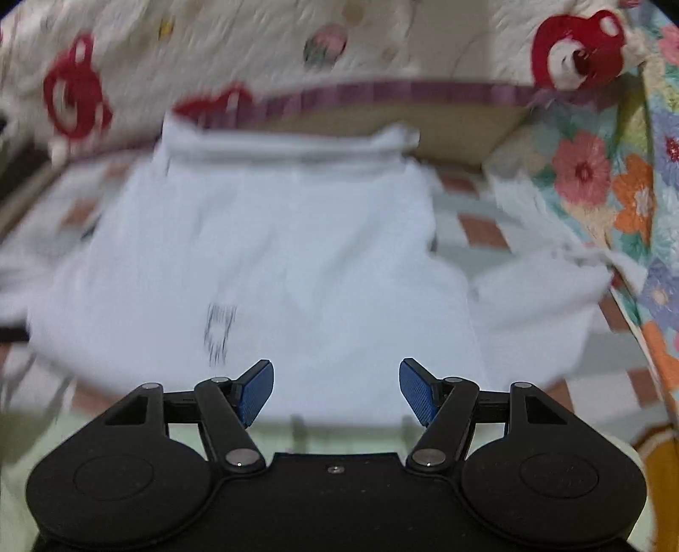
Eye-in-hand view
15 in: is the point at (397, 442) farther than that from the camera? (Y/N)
N

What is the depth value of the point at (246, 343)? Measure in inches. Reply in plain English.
Looks like 11.1 in.

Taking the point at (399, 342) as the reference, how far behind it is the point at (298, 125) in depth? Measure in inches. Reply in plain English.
I'd say 8.1 in.

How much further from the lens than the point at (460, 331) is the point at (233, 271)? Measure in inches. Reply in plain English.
Estimated 2.0 in.

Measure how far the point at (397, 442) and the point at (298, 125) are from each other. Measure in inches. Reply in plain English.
Best guess: 19.4 in.

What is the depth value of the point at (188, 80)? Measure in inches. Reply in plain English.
Estimated at 15.8 in.

